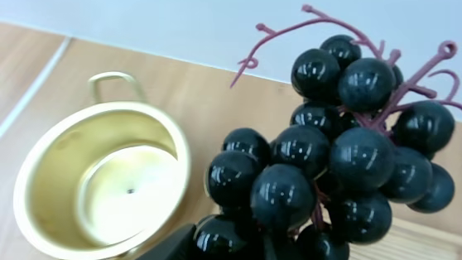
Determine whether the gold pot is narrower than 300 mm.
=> Yes.
